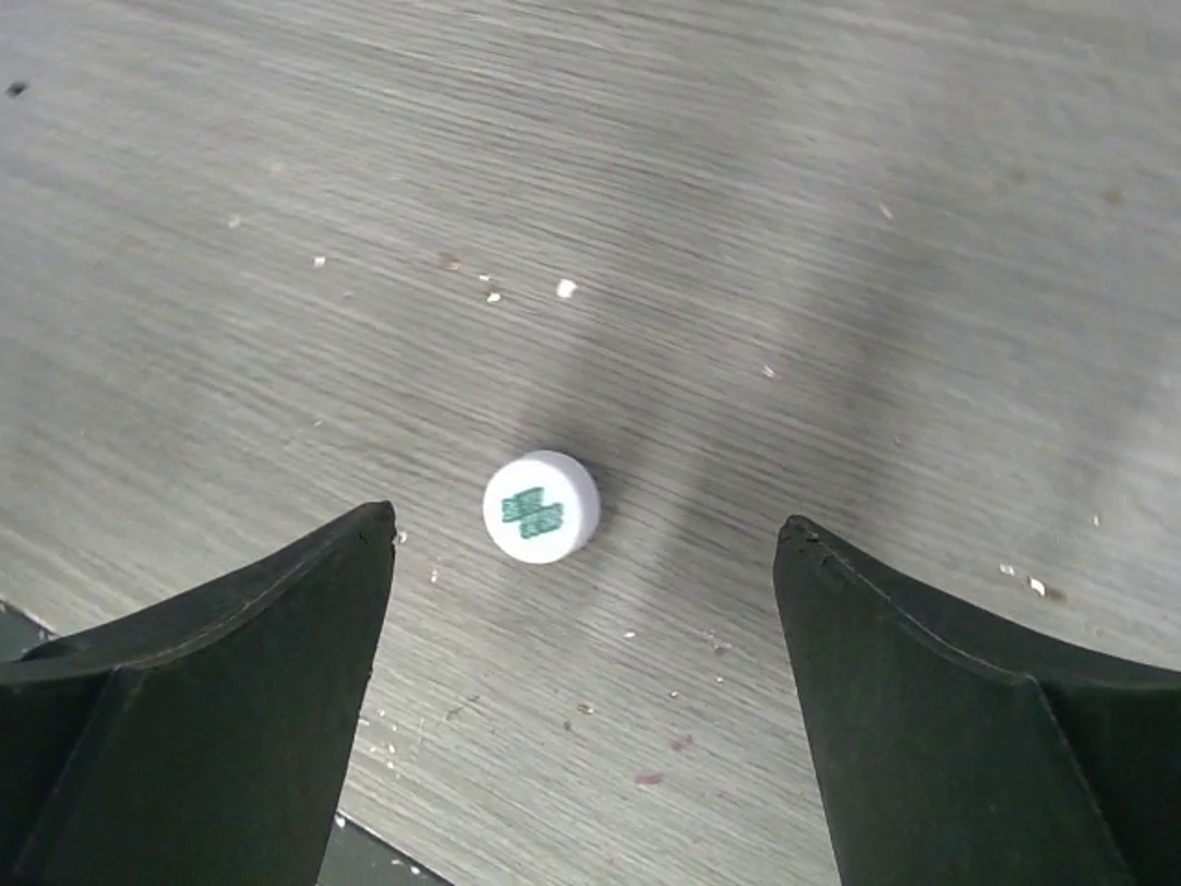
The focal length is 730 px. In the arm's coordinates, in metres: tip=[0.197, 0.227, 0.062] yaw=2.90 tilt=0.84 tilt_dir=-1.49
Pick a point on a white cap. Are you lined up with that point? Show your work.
White cap: at (543, 497)
Where the gripper would land, going straight down: (642, 494)
Offset right in the picture: about -0.024 m
Offset up in the picture: about -0.001 m
Picture right, in the arm's axes = (cos(yaw), sin(yaw)) = (cos(2.90), sin(2.90)) = (-0.971, 0.239)
Picture up, in the arm's axes = (-sin(yaw), cos(yaw)) = (-0.239, -0.971)
Move = offset right * picture right + offset up * picture up = -0.024 * (-0.971, 0.239) + (-0.001) * (-0.239, -0.971) = (0.024, -0.005) m
Target = tip + move = (0.197, 0.227) + (0.024, -0.005) = (0.221, 0.222) m
Length of the move = sqrt(0.024^2 + (-0.005)^2) = 0.025 m
Lined up (within 0.02 m)? 0.025 >= 0.02, so no
